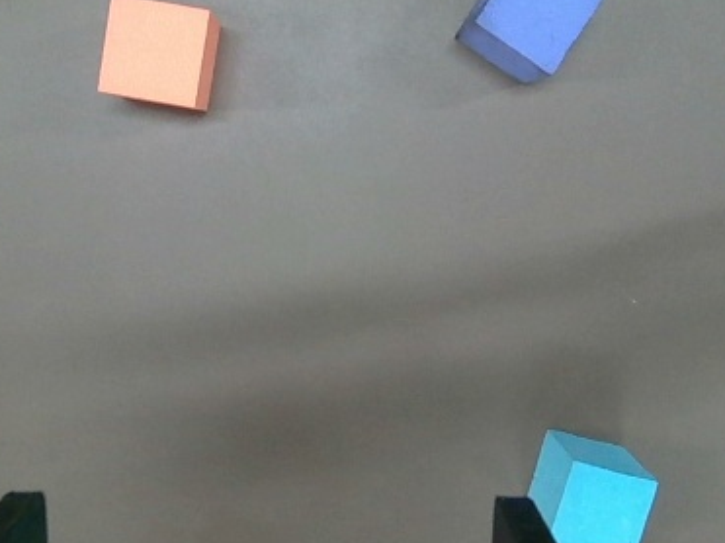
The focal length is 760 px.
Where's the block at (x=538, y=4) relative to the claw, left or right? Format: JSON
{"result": "right"}
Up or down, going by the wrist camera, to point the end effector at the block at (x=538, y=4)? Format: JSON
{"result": "up"}
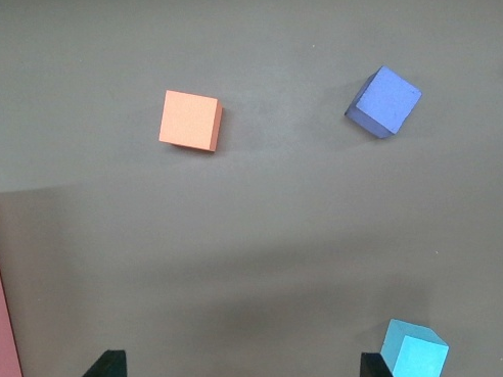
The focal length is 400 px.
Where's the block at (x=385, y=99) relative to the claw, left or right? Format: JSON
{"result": "right"}
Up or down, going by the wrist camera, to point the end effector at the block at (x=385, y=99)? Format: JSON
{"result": "up"}
